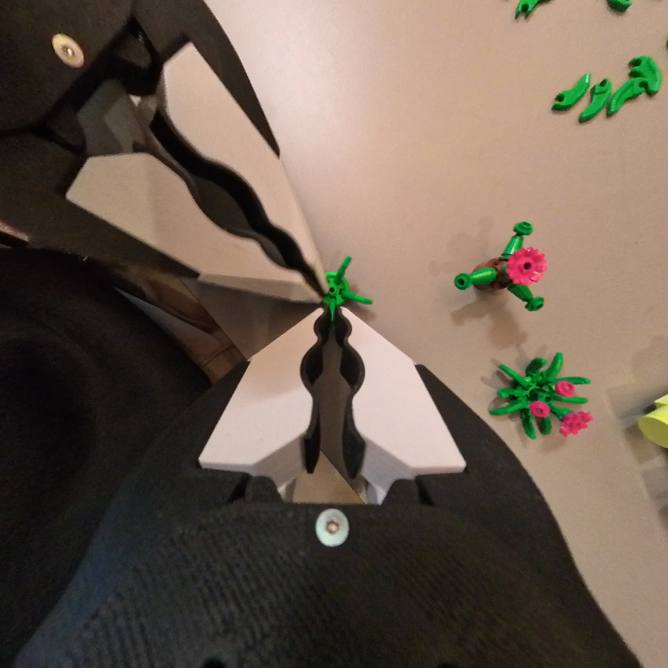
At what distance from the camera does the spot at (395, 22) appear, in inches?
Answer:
5.6 inches, roughly.
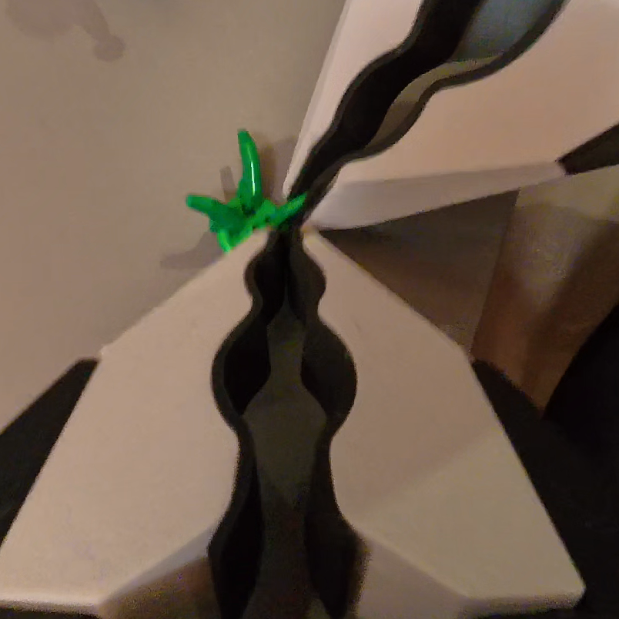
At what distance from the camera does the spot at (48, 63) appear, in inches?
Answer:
5.7 inches, roughly.
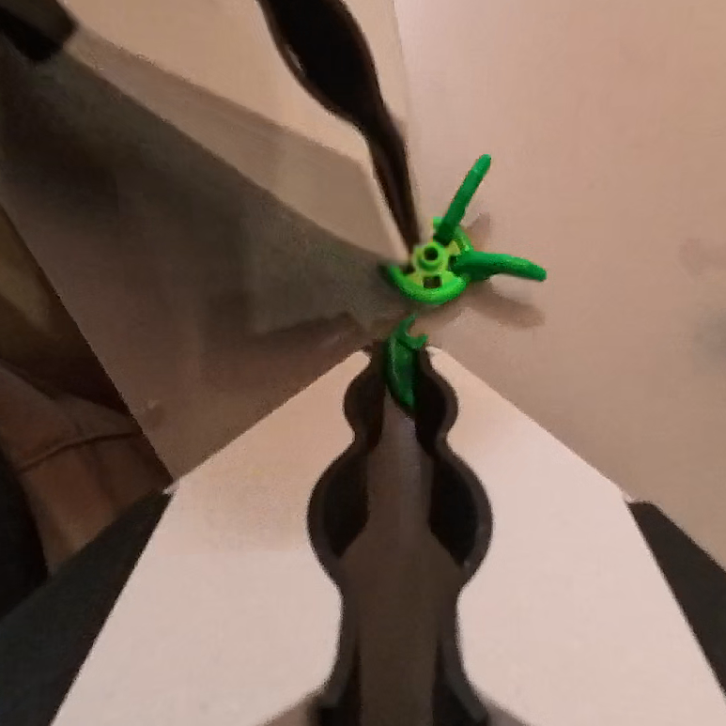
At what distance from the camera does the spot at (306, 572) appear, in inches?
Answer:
3.2 inches, roughly.
